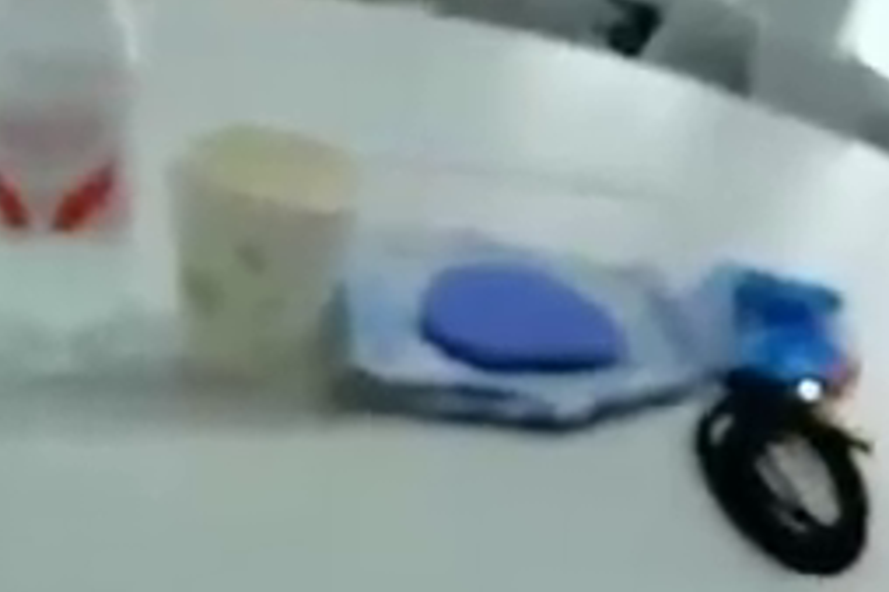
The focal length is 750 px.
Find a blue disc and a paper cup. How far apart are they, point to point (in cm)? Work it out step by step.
Blue disc: pixel (498, 317), depth ≈ 34.2 cm
Paper cup: pixel (264, 197), depth ≈ 24.1 cm
Offset in the image plane ≈ 10.3 cm
Depth offset = 34.2 - 24.1 = 10.1 cm
Straight-line distance = √(offset in the image plane² + depth offset²) = √(10.3² + 10.1²) = 14.4 cm
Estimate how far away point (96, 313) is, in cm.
30.4
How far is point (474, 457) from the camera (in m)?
0.285
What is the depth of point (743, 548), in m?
0.275
